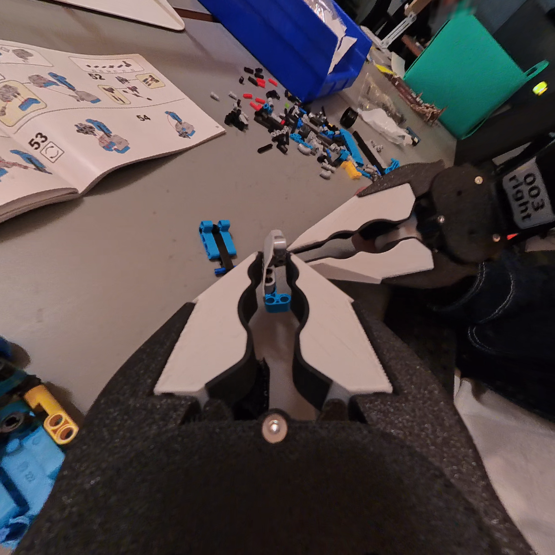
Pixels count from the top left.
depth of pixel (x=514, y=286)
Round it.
The distance from the camera to pixel (x=514, y=286) is 10in.
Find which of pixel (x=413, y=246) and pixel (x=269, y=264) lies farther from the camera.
Of pixel (x=413, y=246) and pixel (x=269, y=264), the one with the larger depth is pixel (x=413, y=246).
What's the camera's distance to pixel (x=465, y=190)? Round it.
The distance between the lens and pixel (x=465, y=190) is 7in.
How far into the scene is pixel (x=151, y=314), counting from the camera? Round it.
The z-distance from the camera to pixel (x=151, y=314) is 6in.
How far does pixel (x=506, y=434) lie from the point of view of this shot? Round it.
Relative to the camera, pixel (x=506, y=434) sits at a depth of 9in.
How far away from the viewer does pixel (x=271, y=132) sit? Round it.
The camera depth at pixel (x=271, y=132) is 13in.
